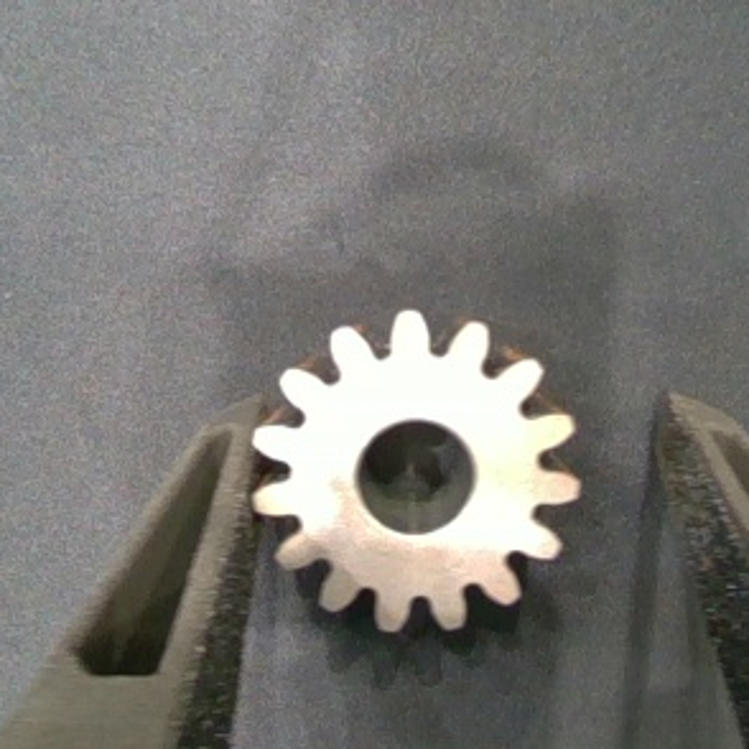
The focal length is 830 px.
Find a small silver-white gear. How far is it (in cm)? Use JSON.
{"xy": [413, 385], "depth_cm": 10.7}
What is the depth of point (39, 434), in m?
0.13
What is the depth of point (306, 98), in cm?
12.2
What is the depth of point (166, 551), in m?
0.09
